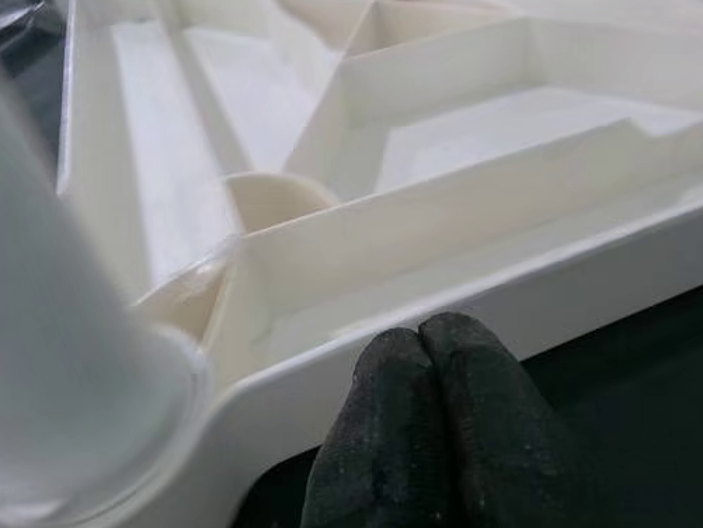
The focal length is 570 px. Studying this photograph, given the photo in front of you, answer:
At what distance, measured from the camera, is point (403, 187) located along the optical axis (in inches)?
5.85

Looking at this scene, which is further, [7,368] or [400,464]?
[7,368]

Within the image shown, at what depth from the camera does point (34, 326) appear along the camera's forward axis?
0.09 metres

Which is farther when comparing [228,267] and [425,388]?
[228,267]

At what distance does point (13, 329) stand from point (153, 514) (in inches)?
1.56

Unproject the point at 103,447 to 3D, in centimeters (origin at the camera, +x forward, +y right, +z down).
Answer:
(9.7, -4.1, 3.1)

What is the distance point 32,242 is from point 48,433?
0.03 meters

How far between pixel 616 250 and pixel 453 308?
0.04 meters

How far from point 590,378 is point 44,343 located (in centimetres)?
11.7

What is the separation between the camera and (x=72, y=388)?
0.306ft

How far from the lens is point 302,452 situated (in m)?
0.13

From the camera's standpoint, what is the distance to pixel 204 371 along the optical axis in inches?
4.38

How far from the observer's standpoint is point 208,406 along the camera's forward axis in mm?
107

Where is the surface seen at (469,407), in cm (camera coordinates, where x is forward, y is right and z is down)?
(6.7, 1.4, 1.7)

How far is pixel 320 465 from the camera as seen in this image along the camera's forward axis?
2.67 inches

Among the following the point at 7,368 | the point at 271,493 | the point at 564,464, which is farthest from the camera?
the point at 271,493

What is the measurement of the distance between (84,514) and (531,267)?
0.316 ft

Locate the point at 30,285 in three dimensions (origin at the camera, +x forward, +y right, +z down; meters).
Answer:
(0.086, -0.047, 0.003)

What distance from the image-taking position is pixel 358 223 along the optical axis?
15.1 centimetres

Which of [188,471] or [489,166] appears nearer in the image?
[188,471]

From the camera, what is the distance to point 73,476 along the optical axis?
0.317 feet

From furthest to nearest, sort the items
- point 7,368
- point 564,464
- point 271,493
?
point 271,493 > point 7,368 > point 564,464
